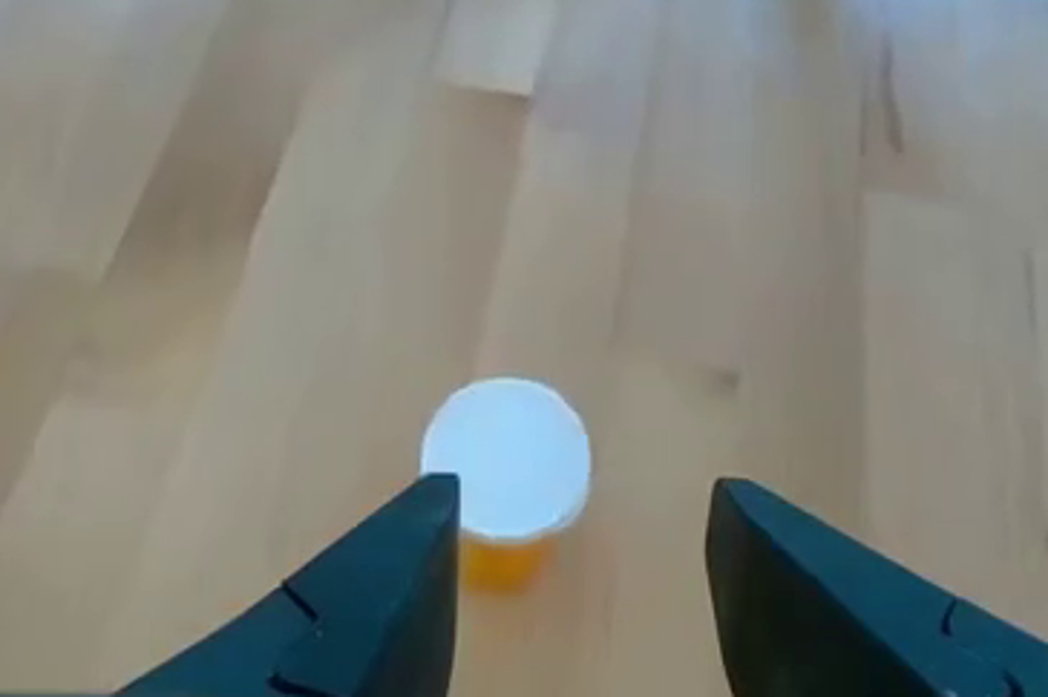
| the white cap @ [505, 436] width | 1.8 inches |
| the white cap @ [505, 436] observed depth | 10.0 inches |
